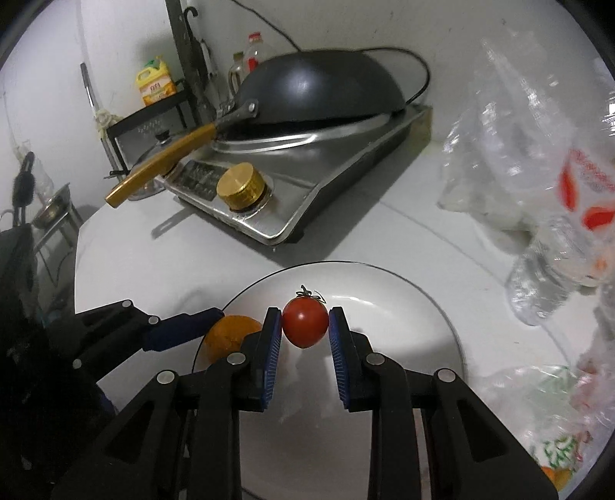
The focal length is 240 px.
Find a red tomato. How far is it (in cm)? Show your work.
Position in the image: (304, 315)
Endpoints: (288, 339), (321, 301)
Span in the image = sqrt((321 - 288)**2 + (339 - 301)**2) = 50 px
Actual span ~ 2.6 cm
Depth = focal length * actual span / span in the image = 240 * 2.6 / 50 = 12.5 cm
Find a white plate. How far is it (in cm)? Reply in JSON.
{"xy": [306, 448], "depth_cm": 11.0}
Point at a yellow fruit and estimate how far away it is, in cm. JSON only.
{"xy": [225, 337], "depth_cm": 13.0}
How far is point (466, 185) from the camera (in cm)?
22.0
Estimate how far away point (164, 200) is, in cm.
40.6
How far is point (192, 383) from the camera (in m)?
0.07
